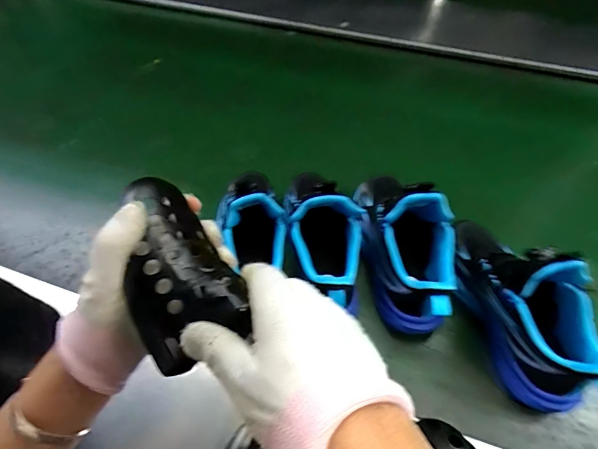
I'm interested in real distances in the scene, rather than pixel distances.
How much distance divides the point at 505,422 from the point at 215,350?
1.347 ft

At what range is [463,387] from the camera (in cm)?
49.1

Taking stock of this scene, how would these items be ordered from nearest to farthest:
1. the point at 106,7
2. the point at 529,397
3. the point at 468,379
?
the point at 529,397 < the point at 468,379 < the point at 106,7

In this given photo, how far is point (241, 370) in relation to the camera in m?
0.19

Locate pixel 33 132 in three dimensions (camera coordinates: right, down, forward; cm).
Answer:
(-68.8, -23.9, 96.0)

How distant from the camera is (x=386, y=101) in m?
0.98

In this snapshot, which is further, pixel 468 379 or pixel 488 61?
pixel 488 61

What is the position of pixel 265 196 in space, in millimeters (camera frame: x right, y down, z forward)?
(-40, -32, 451)

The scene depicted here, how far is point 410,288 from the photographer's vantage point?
0.46 meters

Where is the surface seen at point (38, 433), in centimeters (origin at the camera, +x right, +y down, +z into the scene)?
(-17.6, 14.1, 25.1)

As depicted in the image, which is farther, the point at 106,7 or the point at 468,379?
the point at 106,7

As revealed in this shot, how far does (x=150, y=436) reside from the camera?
1.341 ft

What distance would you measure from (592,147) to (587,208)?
0.20 meters

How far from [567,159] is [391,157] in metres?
0.43

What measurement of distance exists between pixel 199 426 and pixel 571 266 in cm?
41.7

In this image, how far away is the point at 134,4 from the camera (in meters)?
1.00

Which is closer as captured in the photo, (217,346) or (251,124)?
(217,346)

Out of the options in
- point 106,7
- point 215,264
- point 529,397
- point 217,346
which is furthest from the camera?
point 106,7

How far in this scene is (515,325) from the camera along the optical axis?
440 millimetres

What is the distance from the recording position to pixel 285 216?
18.60 inches

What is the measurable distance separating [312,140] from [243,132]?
0.623 ft

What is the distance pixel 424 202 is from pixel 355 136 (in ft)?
1.81

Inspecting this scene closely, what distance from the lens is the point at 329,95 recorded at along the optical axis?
97.3cm
